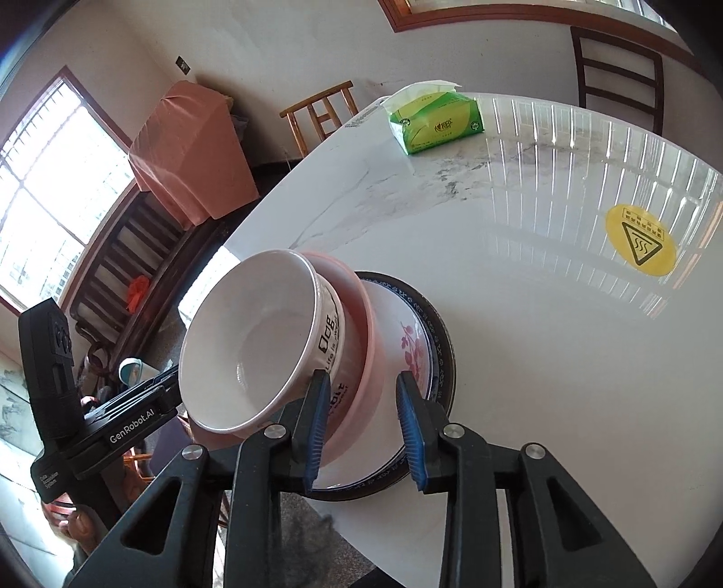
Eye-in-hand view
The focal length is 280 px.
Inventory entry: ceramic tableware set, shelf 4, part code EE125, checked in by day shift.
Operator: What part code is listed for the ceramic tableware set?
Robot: The part code listed is EE125.
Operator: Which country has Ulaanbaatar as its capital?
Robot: Mongolia
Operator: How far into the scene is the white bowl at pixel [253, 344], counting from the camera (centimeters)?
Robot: It's 17.4 centimeters away.
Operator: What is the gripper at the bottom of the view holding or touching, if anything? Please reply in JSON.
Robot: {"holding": "unclear", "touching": "unclear", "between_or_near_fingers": "edge of a stack of bowls and dishes"}
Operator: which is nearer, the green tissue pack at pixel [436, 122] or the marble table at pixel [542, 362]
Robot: The marble table is the nearer one.
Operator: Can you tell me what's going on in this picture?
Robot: Grippers are positioned around a tilted stack of bowls and dishes at the edge of a glossy white marble-patterned table, with a green tissue pack, chairs and a bright window in the background.
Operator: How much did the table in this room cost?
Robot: I can't tell the table's price from a photo.
